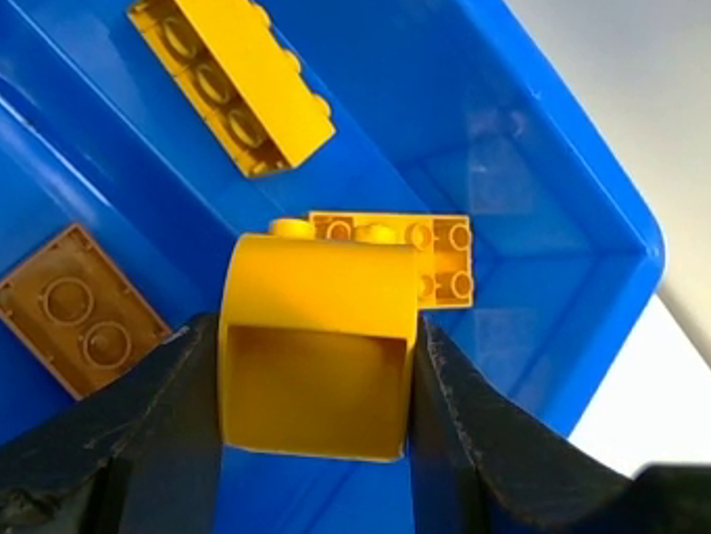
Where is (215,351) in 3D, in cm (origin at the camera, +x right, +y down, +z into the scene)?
(-2.2, 1.4, 13.2)

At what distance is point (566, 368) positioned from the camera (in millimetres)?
228

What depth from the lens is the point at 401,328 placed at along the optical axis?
0.13 metres

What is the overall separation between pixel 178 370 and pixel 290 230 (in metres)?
0.04

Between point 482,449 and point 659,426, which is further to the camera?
point 659,426

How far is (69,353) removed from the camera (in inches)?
8.79

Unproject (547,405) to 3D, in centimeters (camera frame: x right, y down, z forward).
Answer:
(5.2, 3.7, 22.2)

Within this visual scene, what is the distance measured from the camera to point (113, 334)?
229mm

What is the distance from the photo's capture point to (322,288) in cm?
13.7

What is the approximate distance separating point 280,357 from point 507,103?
0.12 meters

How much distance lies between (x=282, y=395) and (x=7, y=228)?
122 mm

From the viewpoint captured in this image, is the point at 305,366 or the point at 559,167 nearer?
the point at 305,366

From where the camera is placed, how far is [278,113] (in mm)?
234

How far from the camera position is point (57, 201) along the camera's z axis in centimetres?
22.9

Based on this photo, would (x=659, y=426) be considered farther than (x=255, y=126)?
Yes

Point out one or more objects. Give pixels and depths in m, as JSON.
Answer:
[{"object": "blue bin", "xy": [518, 53], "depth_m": 0.219}, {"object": "yellow block", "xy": [317, 336], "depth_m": 0.136}, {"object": "small orange block", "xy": [399, 253], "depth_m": 0.142}, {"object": "flat orange-brown plate", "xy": [80, 322], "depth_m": 0.223}]

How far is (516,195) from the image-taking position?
261mm

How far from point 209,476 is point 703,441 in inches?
12.39
